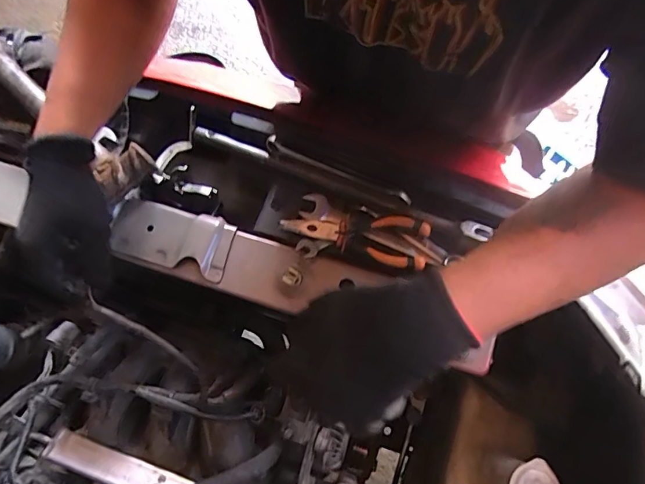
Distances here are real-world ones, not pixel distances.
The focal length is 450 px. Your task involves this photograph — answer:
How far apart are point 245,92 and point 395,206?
135.5cm

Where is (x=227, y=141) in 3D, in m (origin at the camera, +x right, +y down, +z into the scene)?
(-0.111, -0.118, 0.529)

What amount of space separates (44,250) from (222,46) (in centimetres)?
143.9

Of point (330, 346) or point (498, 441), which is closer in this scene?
point (330, 346)

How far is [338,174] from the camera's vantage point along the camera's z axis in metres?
0.50

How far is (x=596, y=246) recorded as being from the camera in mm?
285

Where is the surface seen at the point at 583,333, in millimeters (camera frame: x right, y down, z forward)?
(238, 83, 408)

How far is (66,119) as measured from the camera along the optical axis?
416 millimetres

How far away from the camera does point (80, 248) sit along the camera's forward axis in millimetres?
424

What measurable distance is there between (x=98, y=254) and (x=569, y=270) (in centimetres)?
40.2

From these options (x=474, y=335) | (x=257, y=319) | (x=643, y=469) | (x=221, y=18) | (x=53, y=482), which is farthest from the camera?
(x=221, y=18)

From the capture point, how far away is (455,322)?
272 millimetres

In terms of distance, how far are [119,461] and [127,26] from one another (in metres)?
0.44

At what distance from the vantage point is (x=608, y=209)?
11.18 inches

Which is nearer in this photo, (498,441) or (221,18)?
(498,441)

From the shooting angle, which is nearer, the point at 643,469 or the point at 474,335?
the point at 474,335

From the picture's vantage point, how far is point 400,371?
0.919 feet

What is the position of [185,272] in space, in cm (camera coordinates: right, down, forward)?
(-14.6, 3.3, 48.1)

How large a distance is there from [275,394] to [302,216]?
24.0 centimetres

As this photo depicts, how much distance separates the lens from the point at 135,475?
470mm

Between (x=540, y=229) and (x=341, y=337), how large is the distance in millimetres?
150

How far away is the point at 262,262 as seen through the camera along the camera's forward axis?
479mm

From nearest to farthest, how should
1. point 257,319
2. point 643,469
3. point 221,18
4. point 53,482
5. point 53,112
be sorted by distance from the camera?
1. point 643,469
2. point 53,112
3. point 53,482
4. point 257,319
5. point 221,18
